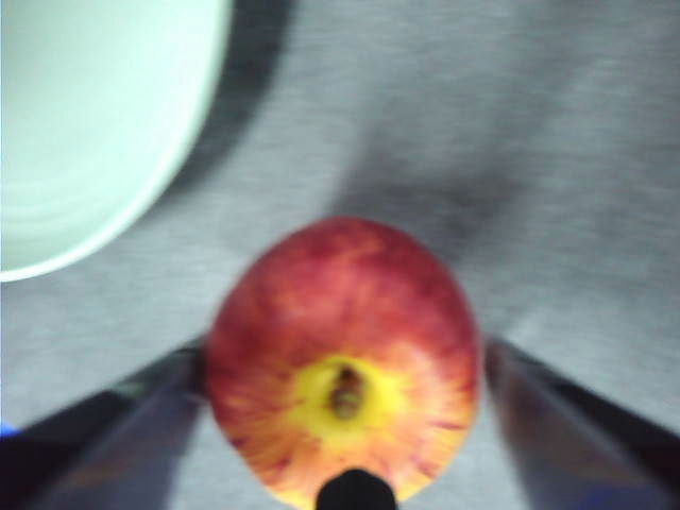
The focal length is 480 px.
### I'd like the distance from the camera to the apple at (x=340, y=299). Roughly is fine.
4 in

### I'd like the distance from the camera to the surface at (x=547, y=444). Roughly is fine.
4 in

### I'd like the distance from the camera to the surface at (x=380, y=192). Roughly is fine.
6 in

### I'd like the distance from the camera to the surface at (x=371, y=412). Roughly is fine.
4 in

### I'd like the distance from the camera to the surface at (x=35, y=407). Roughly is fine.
8 in

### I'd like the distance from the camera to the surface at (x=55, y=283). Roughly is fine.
7 in

